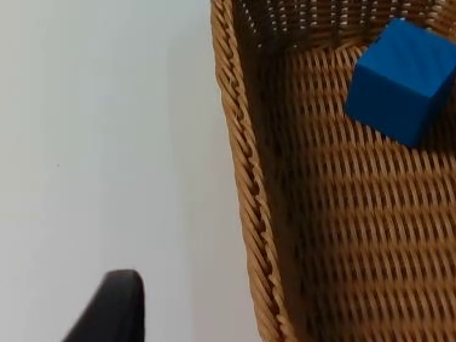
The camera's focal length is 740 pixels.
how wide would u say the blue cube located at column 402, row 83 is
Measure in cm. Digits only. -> 6.1
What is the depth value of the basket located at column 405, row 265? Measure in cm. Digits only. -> 42.6
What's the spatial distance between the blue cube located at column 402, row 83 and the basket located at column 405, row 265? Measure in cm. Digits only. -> 10.6
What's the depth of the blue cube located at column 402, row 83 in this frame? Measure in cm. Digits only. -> 44.4
